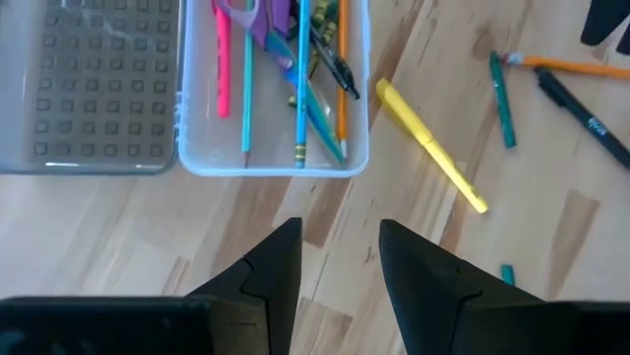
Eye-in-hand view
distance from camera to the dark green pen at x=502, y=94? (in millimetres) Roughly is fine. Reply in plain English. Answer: 275 mm or so.
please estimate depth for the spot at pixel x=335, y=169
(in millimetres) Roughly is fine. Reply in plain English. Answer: About 256 mm from the camera.
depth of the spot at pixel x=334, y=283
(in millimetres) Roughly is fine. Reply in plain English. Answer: Roughly 249 mm.
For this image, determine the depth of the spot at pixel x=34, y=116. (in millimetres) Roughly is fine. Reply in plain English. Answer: The spot at pixel x=34, y=116 sits about 238 mm away.
